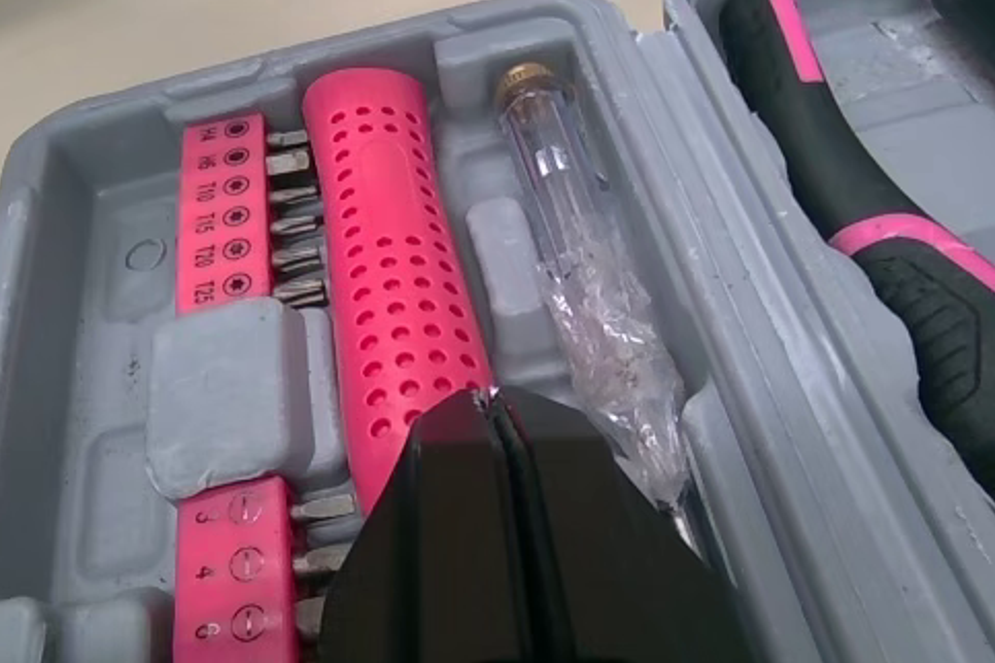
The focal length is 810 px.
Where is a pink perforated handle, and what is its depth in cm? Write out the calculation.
Location: (402, 316)
Edges: (332, 293), (462, 275)
Size in the image = √((462 - 332)² + (293 - 275)²) = 131 px
Physical size ≈ 2.1 cm
Distance = focal length · physical size / size in the image = 810 · 2.1 / 131 = 13.0 cm
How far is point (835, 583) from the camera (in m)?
0.092
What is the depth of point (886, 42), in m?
0.149
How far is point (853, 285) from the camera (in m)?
0.113
